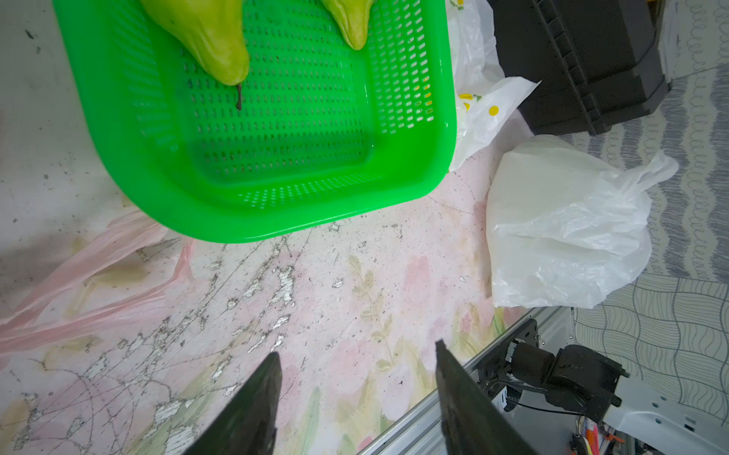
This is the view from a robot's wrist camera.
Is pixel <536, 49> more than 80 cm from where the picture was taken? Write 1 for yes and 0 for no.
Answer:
0
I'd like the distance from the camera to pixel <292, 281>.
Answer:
26.9 cm.
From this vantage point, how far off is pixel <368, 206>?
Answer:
20.3 cm.
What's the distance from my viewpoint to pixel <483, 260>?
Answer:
45.4 cm.
